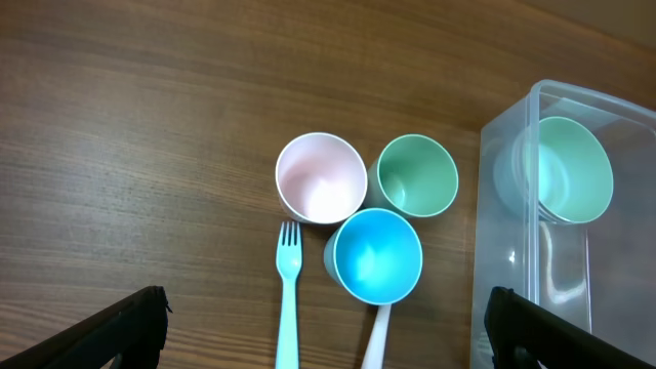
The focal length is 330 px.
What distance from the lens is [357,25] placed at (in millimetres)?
418

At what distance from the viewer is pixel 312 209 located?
0.349 m

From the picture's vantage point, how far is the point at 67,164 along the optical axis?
1.005 ft

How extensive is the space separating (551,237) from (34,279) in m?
0.544

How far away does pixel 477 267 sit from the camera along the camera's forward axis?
0.369 meters

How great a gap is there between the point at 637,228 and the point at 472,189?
255mm

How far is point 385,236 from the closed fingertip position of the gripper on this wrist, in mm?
215

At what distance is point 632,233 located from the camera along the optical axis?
44.2cm

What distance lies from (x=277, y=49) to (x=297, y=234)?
214mm

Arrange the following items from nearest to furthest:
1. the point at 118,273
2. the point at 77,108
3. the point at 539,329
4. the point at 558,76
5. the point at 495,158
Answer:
1. the point at 539,329
2. the point at 118,273
3. the point at 77,108
4. the point at 495,158
5. the point at 558,76

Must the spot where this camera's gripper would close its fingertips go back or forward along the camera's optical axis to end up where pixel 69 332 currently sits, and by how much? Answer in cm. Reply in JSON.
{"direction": "back", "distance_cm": 3.0}

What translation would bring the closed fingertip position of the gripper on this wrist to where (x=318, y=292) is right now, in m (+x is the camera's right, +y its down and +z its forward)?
(-0.010, 0.073, 0.236)

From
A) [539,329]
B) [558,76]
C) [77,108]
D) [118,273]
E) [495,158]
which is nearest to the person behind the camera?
[539,329]

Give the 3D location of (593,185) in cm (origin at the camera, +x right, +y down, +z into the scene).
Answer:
(30.4, -0.1, 37.8)

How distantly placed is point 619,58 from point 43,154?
2.528 feet

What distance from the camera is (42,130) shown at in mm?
308

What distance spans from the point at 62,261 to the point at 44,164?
9.2cm

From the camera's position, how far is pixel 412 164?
0.341m

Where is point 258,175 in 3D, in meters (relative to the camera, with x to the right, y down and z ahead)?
(-0.073, -0.010, 0.345)

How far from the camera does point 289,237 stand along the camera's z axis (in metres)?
0.334

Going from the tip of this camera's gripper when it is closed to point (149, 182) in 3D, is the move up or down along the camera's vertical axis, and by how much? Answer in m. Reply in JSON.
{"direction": "up", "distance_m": 0.036}

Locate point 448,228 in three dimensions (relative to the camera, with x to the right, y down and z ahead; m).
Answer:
(0.137, 0.049, 0.381)

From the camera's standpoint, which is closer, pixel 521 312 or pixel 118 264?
pixel 521 312

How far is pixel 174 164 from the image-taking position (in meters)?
0.328

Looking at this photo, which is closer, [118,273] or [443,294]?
[118,273]

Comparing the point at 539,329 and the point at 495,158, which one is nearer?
the point at 539,329

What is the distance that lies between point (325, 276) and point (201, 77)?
248 mm
